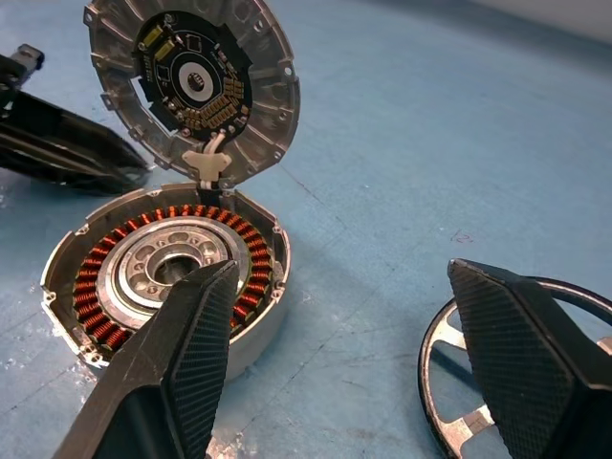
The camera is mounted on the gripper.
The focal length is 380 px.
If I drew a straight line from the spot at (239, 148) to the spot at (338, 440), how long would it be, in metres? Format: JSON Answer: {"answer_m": 0.124}
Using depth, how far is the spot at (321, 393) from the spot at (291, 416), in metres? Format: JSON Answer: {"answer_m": 0.015}
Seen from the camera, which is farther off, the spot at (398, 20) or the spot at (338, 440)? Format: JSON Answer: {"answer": "spot at (398, 20)"}
